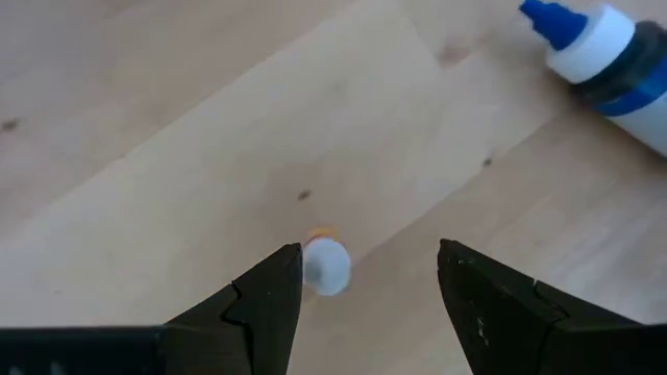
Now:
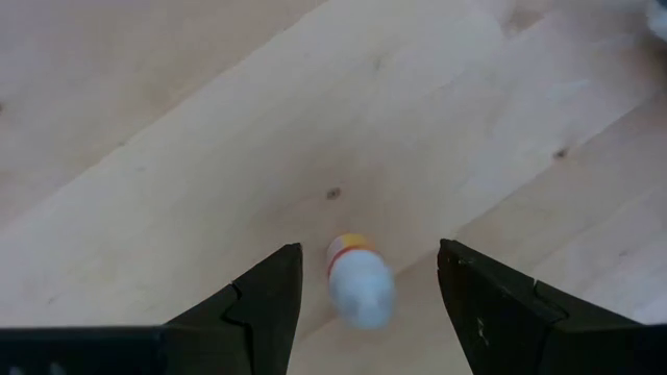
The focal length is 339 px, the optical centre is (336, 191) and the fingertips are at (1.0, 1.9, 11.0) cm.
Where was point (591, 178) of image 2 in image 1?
[512, 182]
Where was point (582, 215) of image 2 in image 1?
[506, 211]
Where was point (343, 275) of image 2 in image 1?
[311, 257]
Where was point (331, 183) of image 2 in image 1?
[303, 187]
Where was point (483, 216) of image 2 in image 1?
[429, 212]
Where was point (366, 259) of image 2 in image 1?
[330, 245]
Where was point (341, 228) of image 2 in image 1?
[311, 223]
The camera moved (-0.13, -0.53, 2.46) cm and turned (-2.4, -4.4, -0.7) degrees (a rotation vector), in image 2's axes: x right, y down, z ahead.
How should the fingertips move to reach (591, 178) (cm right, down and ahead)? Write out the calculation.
In image 1: (512, 182)
Lens distortion: small
Without the rotation = (512, 182) rotated by (2.4, 4.4, 0.7) degrees = (547, 169)
Shift in x = 547 - 591 = -44 px
Pixels from centre = 547 - 336 = 211 px
Depth = (focal length × move right - pixels from centre × move ahead) / shift = (339 × (-0.13) - 211 × 2.46) / (-44) = (-44.07 - 519.06) / (-44) = -563.13 / (-44) = 12.8 cm
Right of the camera ≈ 9.8 cm
Down from the camera ≈ -0.5 cm
From the fingertips = (right, down, depth) - fingertips = (9.8, -0.5, 12.8) - (1.0, 1.9, 11.0) = (8.8, -2.4, 1.8) cm
Would closing now pinch that exact spot? no
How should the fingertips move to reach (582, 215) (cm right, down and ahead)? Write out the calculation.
In image 1: (506, 211)
Lens distortion: small
Without the rotation = (506, 211) rotated by (2.4, 4.4, 0.7) degrees = (539, 200)
Shift in x = 539 - 582 = -43 px
Pixels from centre = 539 - 336 = 203 px
Depth = (focal length × move right - pixels from centre × move ahead) / shift = (339 × (-0.13) - 203 × 2.46) / (-43) = (-44.07 - 499.38) / (-43) = -543.45 / (-43) = 12.6 cm
Right of the camera ≈ 9.3 cm
Down from the camera ≈ 0.9 cm
From the fingertips = (right, down, depth) - fingertips = (9.3, 0.9, 12.6) - (1.0, 1.9, 11.0) = (8.3, -1.0, 1.6) cm
Would closing now pinch that exact spot? no
